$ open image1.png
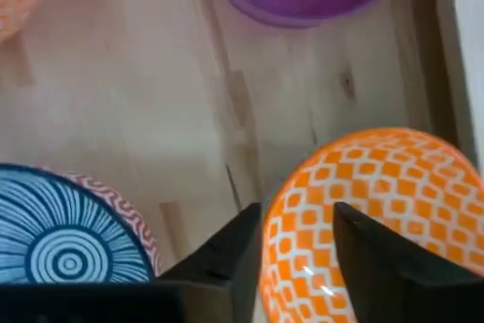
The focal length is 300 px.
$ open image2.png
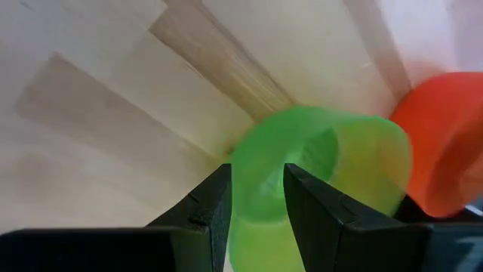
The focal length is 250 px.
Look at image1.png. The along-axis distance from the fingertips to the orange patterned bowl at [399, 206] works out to 1.9 inches.
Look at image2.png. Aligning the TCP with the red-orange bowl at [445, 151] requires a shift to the right.
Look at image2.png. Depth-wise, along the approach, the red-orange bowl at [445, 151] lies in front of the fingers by 1.7 inches.
